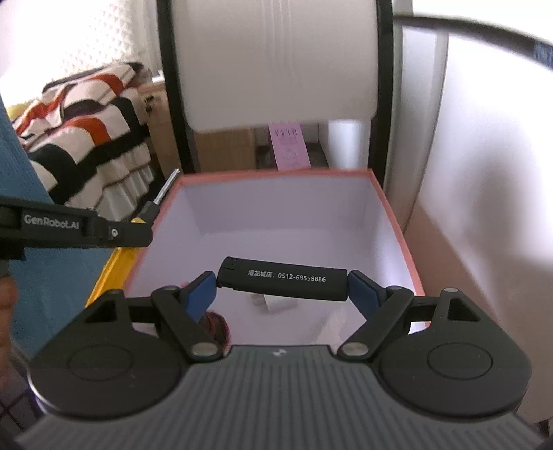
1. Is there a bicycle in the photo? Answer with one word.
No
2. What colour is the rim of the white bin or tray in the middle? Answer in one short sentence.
The rim is red.
3. From where this photo was taken, how far away is the spot near (83, 118)?
653 mm.
4. Distance from the spot near (83, 118) to the pink carton near (289, 145)?
921 mm.
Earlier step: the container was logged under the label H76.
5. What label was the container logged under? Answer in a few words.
Label H76
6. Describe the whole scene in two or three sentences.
A black gripper reaches over a white, open container with a coloured rim and a few small items inside. Another dark tool comes in from the left, where part of a hand shows at the edge. Behind it are a striped fabric, a pale panel between dark posts and a small pink item.
